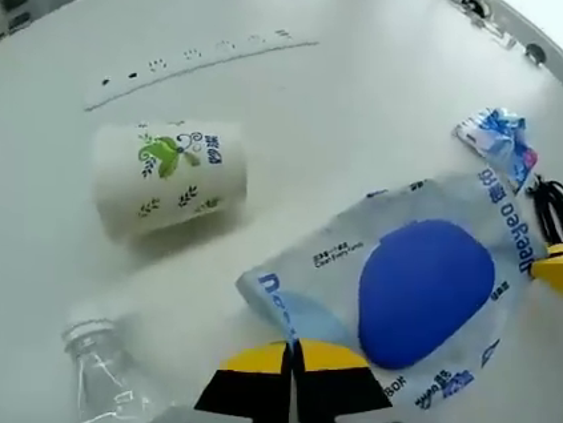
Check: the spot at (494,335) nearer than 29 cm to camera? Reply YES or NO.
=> YES.
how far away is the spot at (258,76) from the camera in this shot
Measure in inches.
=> Around 10.3 in.
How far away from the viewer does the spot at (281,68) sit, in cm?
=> Around 27.5 cm.
